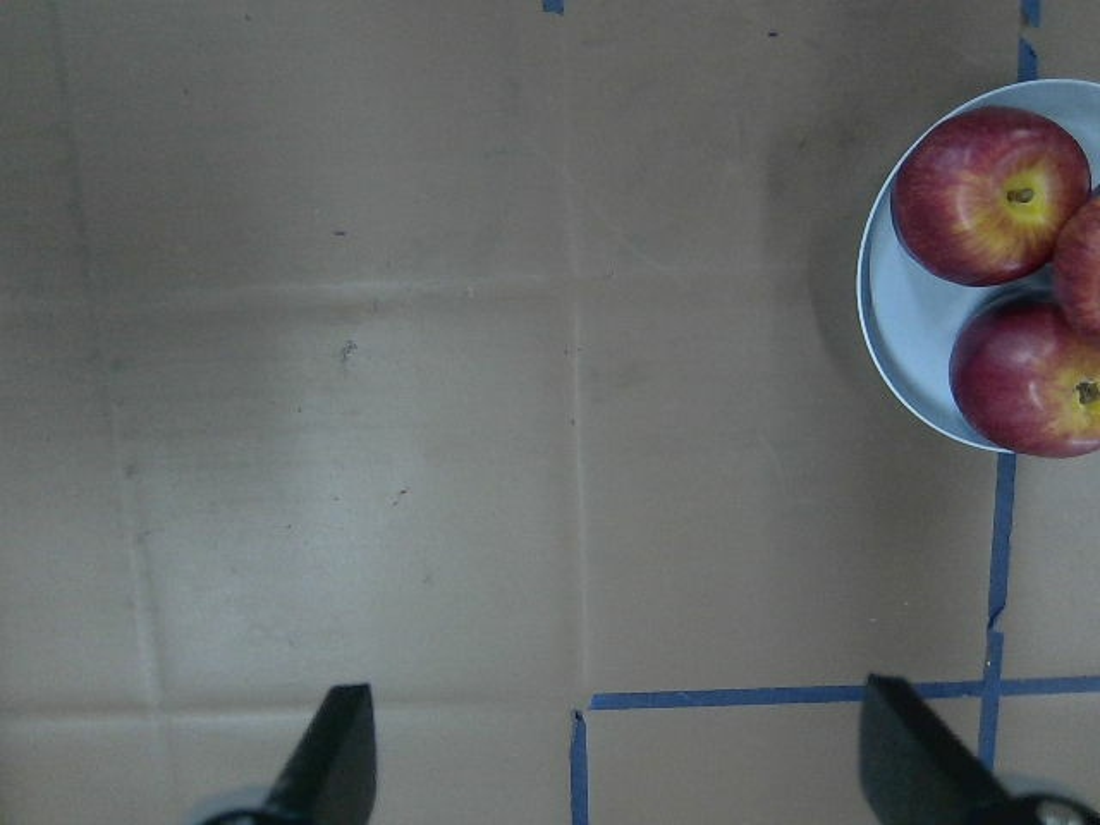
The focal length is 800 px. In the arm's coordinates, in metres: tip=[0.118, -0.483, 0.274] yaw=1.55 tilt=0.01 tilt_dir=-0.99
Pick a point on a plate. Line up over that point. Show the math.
Plate: pixel (896, 327)
Where the gripper would land: (582, 466)
Offset right in the picture ≈ 0.164 m
Offset up in the picture ≈ 0.071 m
Picture right, in the arm's axes = (cos(yaw), sin(yaw)) = (cos(1.55), sin(1.55)) = (0.021, 1.000)
Picture up, in the arm's axes = (-sin(yaw), cos(yaw)) = (-1.000, 0.021)
Move = offset right · picture right + offset up · picture up = 0.164 · (0.021, 1.000) + 0.071 · (-1.000, 0.021) = (-0.068, 0.165) m
Target = tip + move = (0.118, -0.483) + (-0.068, 0.165) = (0.050, -0.318) m
Distance to move = √((-0.068)² + 0.165²) = 0.178 m
Lined up already (within 0.02 m)? 0.178 ≥ 0.02, so no
